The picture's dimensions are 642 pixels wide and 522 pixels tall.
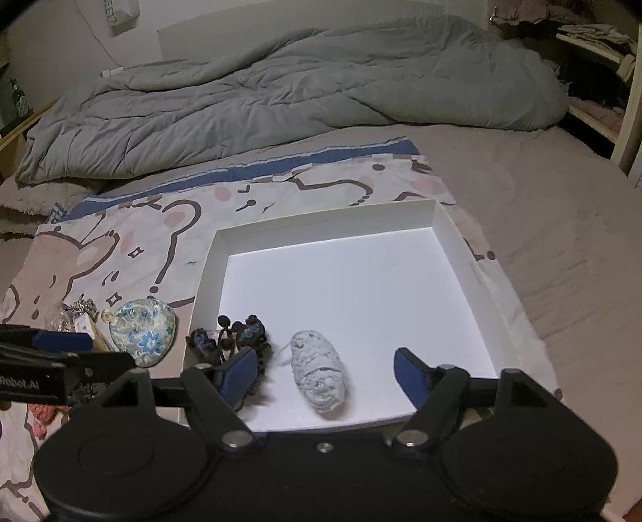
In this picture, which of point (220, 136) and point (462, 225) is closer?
point (462, 225)

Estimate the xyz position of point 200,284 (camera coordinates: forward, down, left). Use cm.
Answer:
(33.3, 0.7, 15.2)

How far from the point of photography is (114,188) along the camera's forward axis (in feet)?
2.208

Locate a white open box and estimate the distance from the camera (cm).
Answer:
[457,241], 34.8 cm

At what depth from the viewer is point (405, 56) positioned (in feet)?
2.478

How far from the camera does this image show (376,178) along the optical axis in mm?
512

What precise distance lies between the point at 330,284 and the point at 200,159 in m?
0.544

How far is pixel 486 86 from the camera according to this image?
2.185 ft

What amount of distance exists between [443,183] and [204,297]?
1.412 ft

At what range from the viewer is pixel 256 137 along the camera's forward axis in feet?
2.207

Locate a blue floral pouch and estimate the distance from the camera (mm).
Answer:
(144, 337), 313 mm

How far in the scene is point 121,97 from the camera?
670mm

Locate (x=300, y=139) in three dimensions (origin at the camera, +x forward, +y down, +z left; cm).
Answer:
(68.9, -34.6, 6.9)

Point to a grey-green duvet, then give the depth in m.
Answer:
(300,88), 0.658 m

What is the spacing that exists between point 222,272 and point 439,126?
2.206ft

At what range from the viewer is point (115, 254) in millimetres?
456

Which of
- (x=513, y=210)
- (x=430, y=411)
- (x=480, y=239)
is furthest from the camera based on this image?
(x=513, y=210)

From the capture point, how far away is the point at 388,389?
277mm

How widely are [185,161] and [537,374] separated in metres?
0.831

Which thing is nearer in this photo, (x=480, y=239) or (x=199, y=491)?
(x=199, y=491)

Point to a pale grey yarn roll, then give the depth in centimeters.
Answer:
(318,369), 25.3 centimeters
